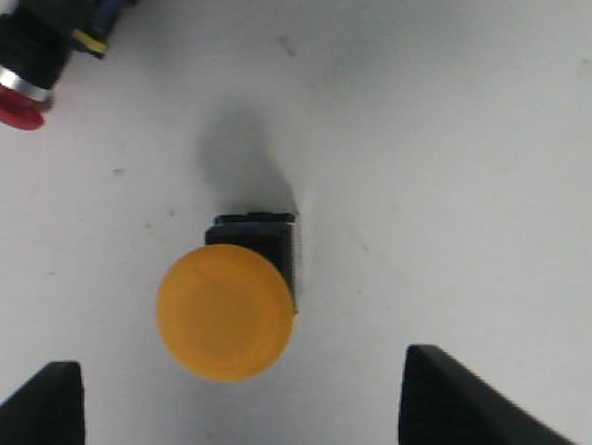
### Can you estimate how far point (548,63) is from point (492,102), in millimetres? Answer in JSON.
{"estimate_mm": 22}

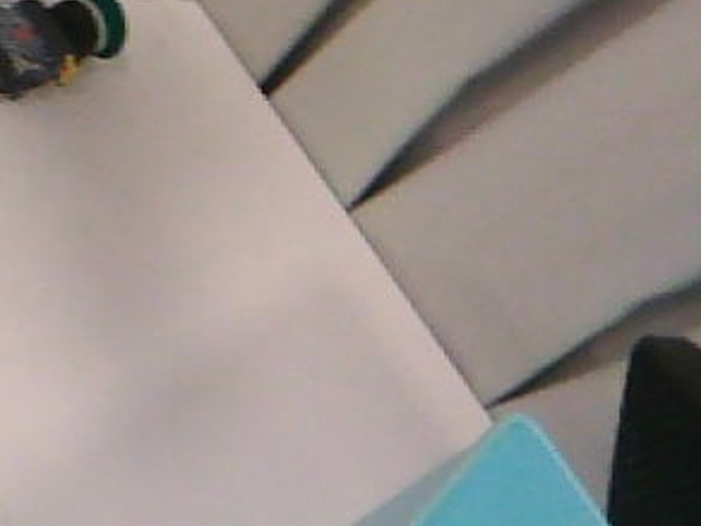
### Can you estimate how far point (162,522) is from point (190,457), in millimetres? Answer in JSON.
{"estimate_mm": 33}

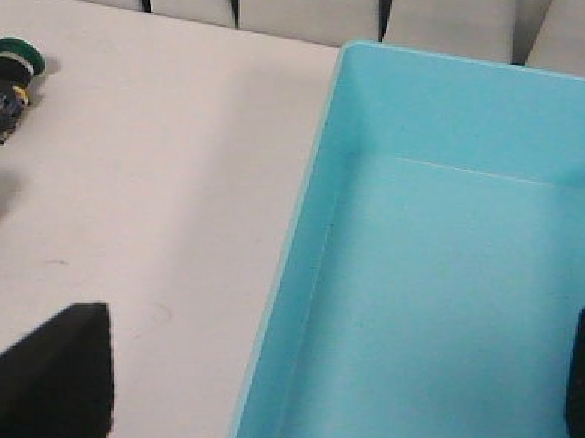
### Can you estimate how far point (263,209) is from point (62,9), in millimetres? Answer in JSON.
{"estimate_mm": 273}

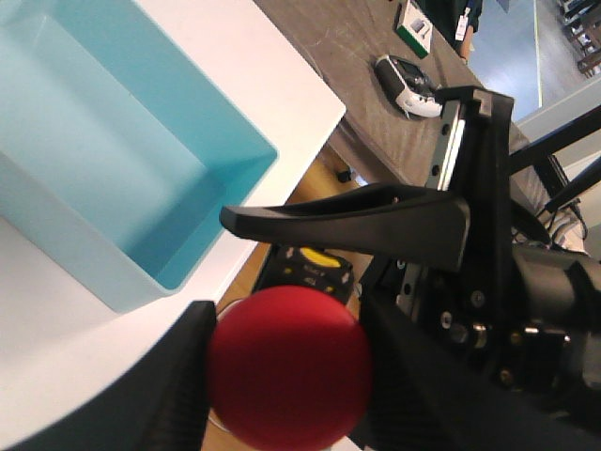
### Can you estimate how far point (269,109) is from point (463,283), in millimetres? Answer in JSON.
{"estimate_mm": 612}

